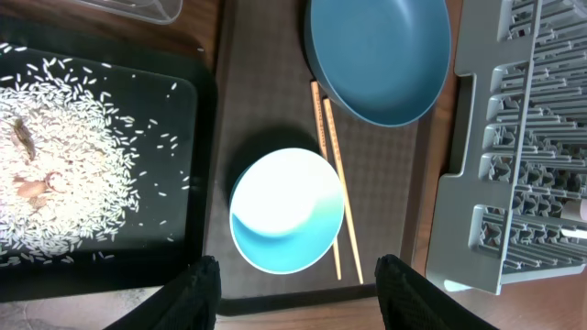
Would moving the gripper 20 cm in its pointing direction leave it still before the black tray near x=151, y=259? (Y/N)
N
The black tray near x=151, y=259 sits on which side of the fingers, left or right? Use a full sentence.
With respect to the fingers, the black tray near x=151, y=259 is located on the left.
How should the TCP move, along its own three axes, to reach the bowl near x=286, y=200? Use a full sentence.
Using the gripper's own axes, the move from the fingertips to the bowl near x=286, y=200 is 0.9 cm left, 10.6 cm down and 20.6 cm forward.
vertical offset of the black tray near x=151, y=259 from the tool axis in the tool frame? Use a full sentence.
The gripper's vertical error to the black tray near x=151, y=259, expressed in its own frame, is 12.4 cm down.
